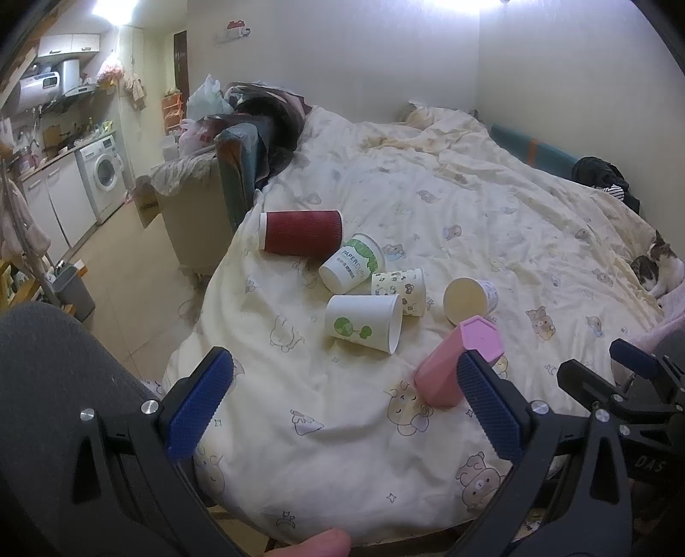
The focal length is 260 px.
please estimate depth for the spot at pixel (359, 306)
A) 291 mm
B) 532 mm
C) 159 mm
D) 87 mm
A
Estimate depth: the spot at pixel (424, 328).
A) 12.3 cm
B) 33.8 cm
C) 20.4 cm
B
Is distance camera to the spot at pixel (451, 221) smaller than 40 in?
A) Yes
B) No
A
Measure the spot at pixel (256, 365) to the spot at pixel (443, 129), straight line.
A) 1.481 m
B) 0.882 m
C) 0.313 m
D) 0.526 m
A
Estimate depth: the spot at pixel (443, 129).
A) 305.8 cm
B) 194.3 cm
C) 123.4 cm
C
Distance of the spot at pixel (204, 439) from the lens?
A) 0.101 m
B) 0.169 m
B
